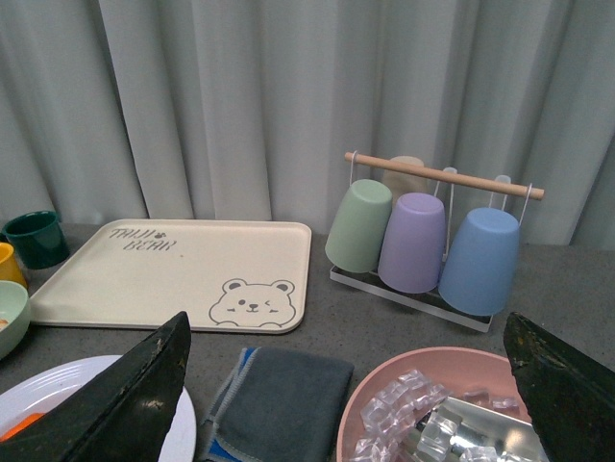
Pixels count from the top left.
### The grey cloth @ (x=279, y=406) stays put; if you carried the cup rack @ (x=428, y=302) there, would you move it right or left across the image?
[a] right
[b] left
[b] left

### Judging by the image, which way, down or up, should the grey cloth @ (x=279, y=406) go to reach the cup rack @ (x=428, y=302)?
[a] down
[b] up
[b] up

